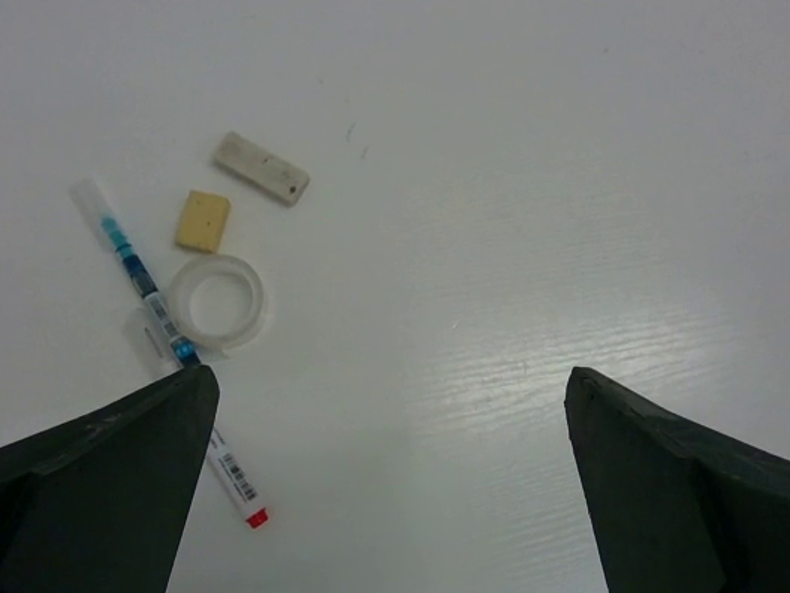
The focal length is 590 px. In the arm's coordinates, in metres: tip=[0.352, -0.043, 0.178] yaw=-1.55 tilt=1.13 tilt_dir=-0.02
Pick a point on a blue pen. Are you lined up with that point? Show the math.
Blue pen: pixel (89, 196)
Where the gripper would land if it went straight down: (373, 421)
Offset right in the picture ≈ -0.165 m
Offset up in the picture ≈ 0.126 m
Picture right, in the arm's axes = (cos(yaw), sin(yaw)) = (cos(-1.55), sin(-1.55)) = (0.021, -1.000)
Picture up, in the arm's axes = (-sin(yaw), cos(yaw)) = (1.000, 0.021)
Move = offset right × picture right + offset up × picture up = -0.165 × (0.021, -1.000) + 0.126 × (1.000, 0.021) = (0.123, 0.168) m
Goal = tip + move = (0.352, -0.043) + (0.123, 0.168) = (0.475, 0.125) m
Distance to move = √(0.123² + 0.168²) = 0.208 m
Lined up (within 0.02 m)? 0.208 ≥ 0.02, so no
